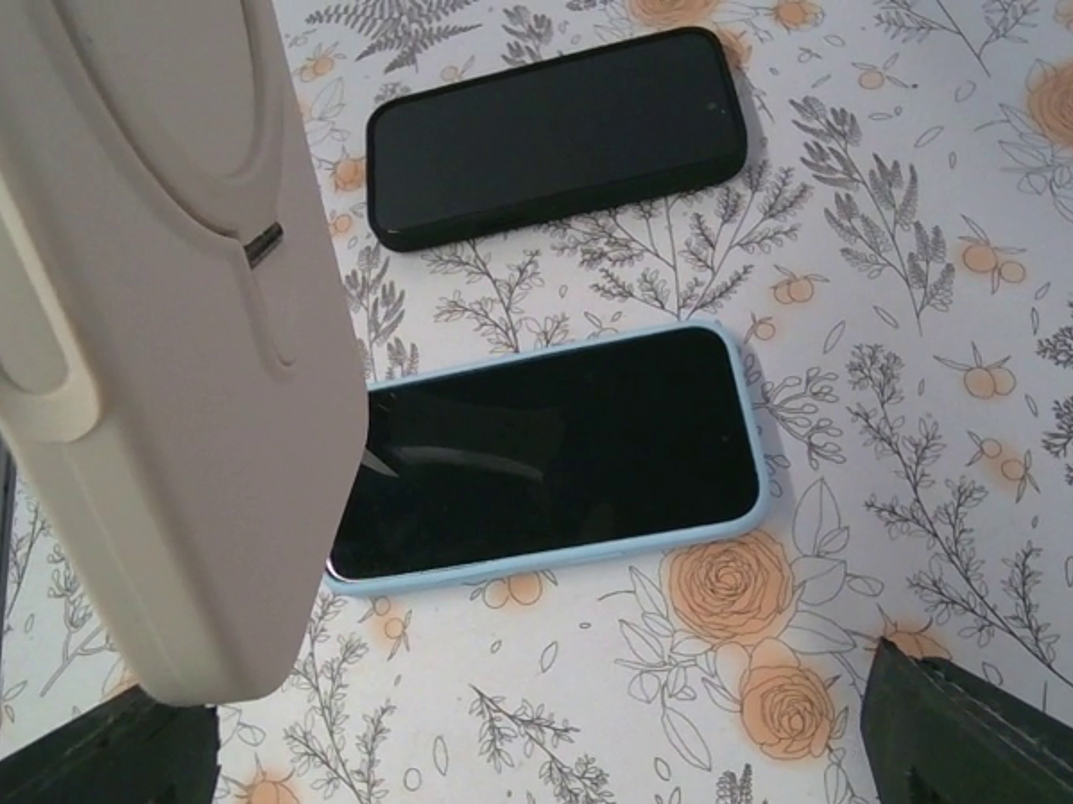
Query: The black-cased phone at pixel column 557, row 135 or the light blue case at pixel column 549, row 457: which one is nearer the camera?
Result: the light blue case
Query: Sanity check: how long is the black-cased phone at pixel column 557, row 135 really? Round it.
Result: That's around 6 inches.
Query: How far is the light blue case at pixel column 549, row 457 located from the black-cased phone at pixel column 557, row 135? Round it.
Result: That's roughly 5 inches.
